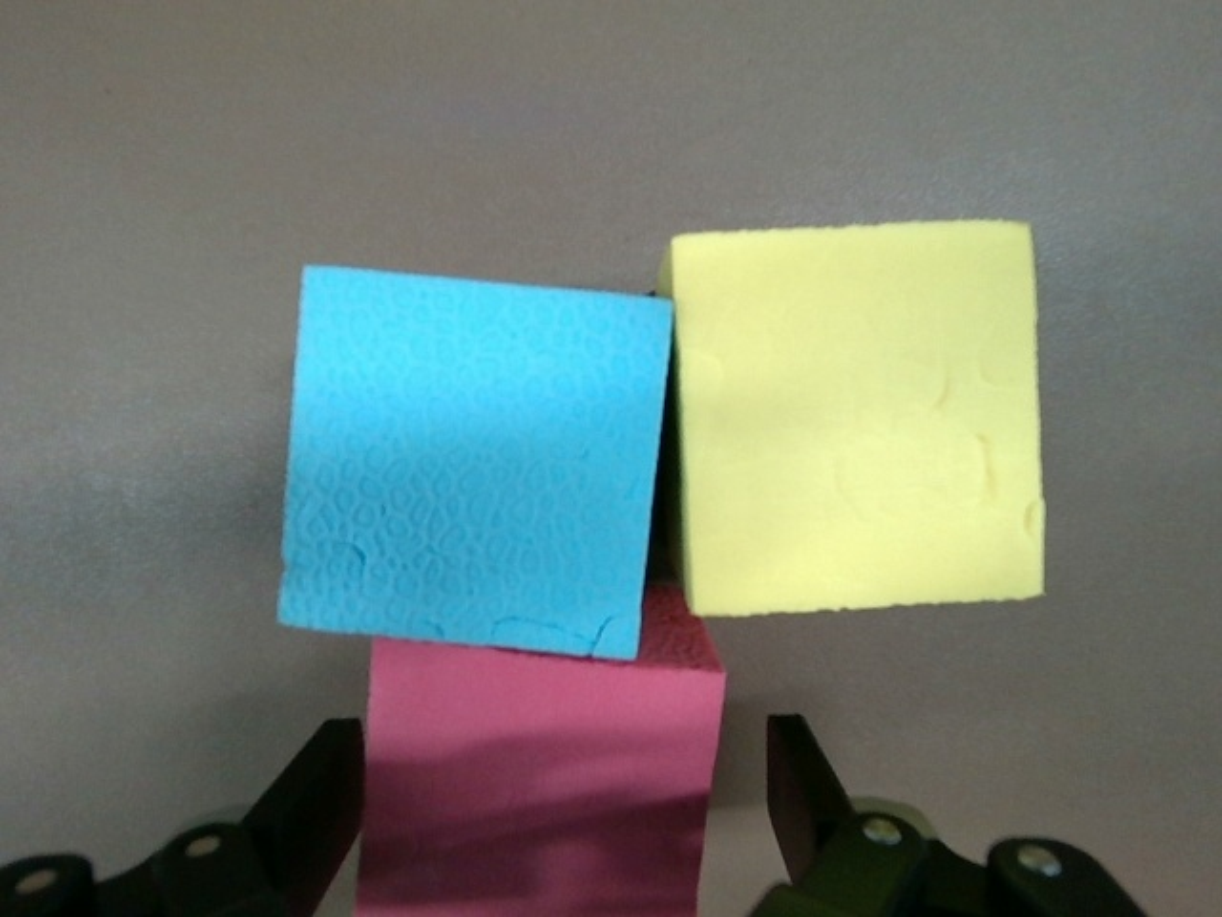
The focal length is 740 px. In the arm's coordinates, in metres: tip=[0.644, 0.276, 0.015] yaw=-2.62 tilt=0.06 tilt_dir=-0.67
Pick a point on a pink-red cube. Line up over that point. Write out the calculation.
Pink-red cube: at (547, 774)
Going straight down, the gripper lands at: (566, 730)
Gap right in the picture ≈ 0.000 m
Gap up in the picture ≈ 0.010 m (measured in the arm's xy plane; from this camera angle, the point appears below the landing spot)
Picture right, in the arm's axes = (cos(yaw), sin(yaw)) = (cos(-2.62), sin(-2.62)) = (-0.867, -0.498)
Picture up, in the arm's axes = (-sin(yaw), cos(yaw)) = (0.498, -0.867)
Move = gap right × picture right + gap up × picture up = 0.000 × (-0.867, -0.498) + 0.010 × (0.498, -0.867) = (0.005, -0.009) m
Target = tip + move = (0.644, 0.276) + (0.005, -0.009) = (0.649, 0.267) m
Distance to move = √(0.005² + (-0.009)²) = 0.010 m
Lined up before moving (within 0.02 m)? 0.010 < 0.02, so yes
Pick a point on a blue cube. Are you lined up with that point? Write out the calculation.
Blue cube: at (476, 459)
Going straight down, the gripper lands at: (566, 730)
Gap right in the picture ≈ -0.009 m
Gap up in the picture ≈ 0.063 m
Picture right, in the arm's axes = (cos(yaw), sin(yaw)) = (cos(-2.62), sin(-2.62)) = (-0.867, -0.498)
Picture up, in the arm's axes = (-sin(yaw), cos(yaw)) = (0.498, -0.867)
Move = gap right × picture right + gap up × picture up = -0.009 × (-0.867, -0.498) + 0.063 × (0.498, -0.867) = (0.039, -0.050) m
Target = tip + move = (0.644, 0.276) + (0.039, -0.050) = (0.683, 0.226) m
Distance to move = √(0.039² + (-0.050)²) = 0.063 m
Lined up (within 0.02 m)? 0.063 ≥ 0.02, so no
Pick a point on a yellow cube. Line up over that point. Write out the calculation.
Yellow cube: at (858, 413)
Going straight down, the gripper lands at: (566, 730)
Gap right in the picture ≈ 0.050 m
Gap up in the picture ≈ 0.069 m
Picture right, in the arm's axes = (cos(yaw), sin(yaw)) = (cos(-2.62), sin(-2.62)) = (-0.867, -0.498)
Picture up, in the arm's axes = (-sin(yaw), cos(yaw)) = (0.498, -0.867)
Move = gap right × picture right + gap up × picture up = 0.050 × (-0.867, -0.498) + 0.069 × (0.498, -0.867) = (-0.009, -0.085) m
Target = tip + move = (0.644, 0.276) + (-0.009, -0.085) = (0.635, 0.191) m
Distance to move = √((-0.009)² + (-0.085)²) = 0.085 m
Lined up before moving (within 0.02 m)? 0.085 ≥ 0.02, so no
